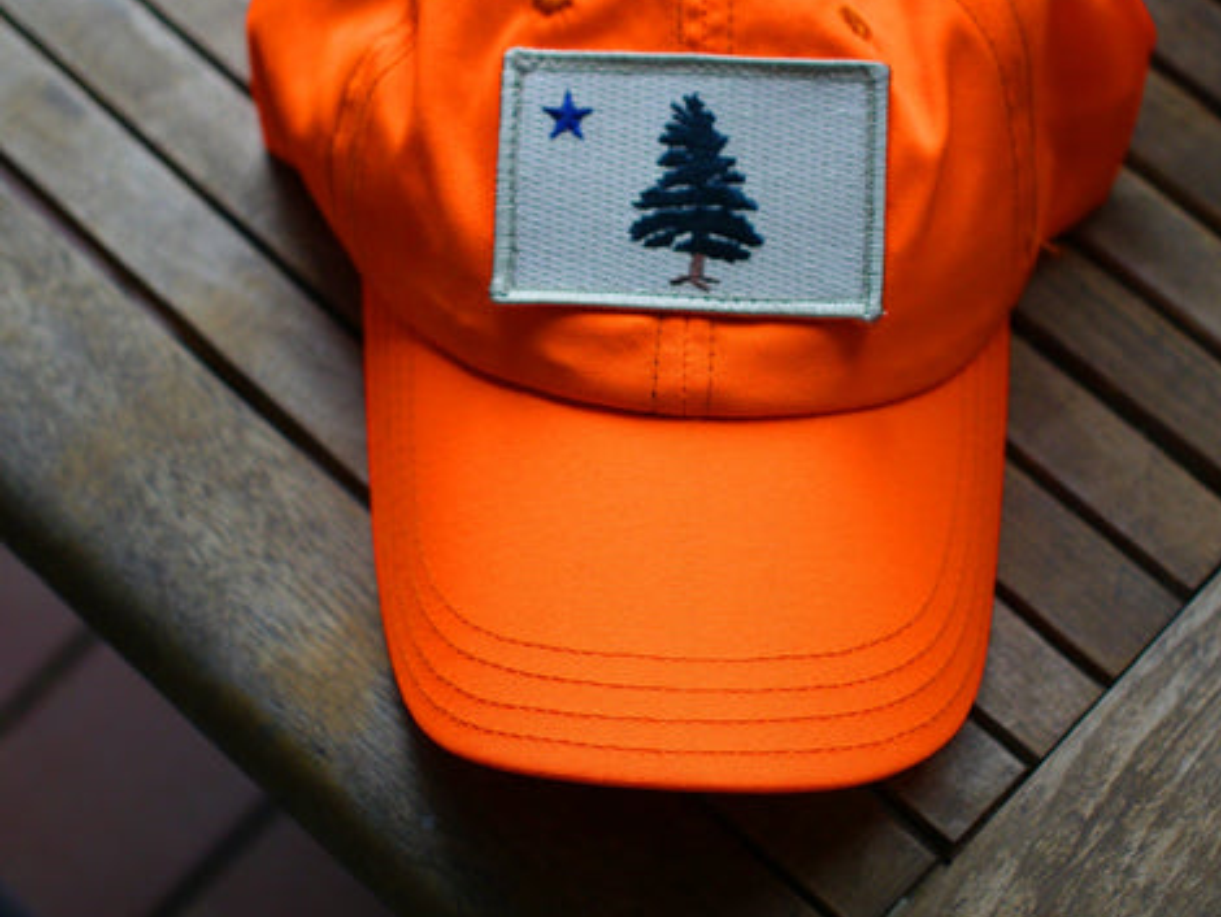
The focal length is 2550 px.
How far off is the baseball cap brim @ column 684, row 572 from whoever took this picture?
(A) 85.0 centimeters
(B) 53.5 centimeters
B

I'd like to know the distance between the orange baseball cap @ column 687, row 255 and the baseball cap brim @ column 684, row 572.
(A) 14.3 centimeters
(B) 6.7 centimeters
B

